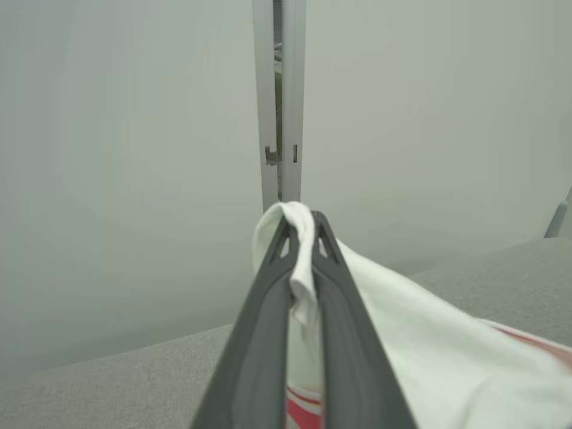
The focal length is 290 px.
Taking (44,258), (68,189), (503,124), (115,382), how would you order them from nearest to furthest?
(115,382) < (68,189) < (44,258) < (503,124)

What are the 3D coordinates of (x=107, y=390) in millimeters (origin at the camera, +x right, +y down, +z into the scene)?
(-171, 170, 280)

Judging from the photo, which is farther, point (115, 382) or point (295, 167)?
point (295, 167)

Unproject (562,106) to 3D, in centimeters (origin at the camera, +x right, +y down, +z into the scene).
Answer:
(73.2, -28.4, 70.9)

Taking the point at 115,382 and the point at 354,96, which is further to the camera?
the point at 354,96

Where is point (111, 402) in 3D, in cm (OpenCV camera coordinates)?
(-16.1, 17.4, 26.9)

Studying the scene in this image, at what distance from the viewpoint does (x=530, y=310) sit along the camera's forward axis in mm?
351

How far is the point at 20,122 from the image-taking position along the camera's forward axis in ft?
1.32

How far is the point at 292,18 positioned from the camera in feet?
1.44

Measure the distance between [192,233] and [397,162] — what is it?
456mm

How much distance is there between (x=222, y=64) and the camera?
442mm

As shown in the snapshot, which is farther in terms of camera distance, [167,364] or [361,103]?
[361,103]

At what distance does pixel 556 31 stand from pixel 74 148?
3.268ft

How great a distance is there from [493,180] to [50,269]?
3.367 feet

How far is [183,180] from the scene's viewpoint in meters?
0.51

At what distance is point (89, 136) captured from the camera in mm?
436

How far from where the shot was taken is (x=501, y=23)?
54.3 centimetres

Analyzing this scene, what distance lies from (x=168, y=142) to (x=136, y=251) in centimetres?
21.9

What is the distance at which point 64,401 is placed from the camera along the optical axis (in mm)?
271

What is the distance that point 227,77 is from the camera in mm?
452

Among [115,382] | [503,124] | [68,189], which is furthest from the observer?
[503,124]

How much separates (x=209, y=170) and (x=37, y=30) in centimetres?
29.4

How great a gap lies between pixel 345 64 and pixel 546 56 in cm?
52.2
